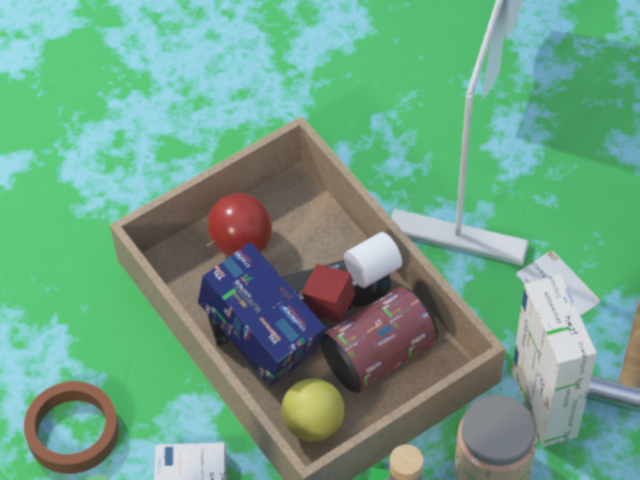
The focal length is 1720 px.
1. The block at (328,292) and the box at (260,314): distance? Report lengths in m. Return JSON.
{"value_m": 0.08}
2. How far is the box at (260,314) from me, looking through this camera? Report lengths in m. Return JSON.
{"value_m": 1.81}
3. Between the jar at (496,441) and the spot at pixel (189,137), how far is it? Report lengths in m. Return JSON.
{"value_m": 0.58}
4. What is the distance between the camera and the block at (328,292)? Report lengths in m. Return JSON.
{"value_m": 1.83}
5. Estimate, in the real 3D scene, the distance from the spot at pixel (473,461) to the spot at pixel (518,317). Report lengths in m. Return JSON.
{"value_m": 0.24}
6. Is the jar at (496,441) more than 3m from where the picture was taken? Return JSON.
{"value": false}
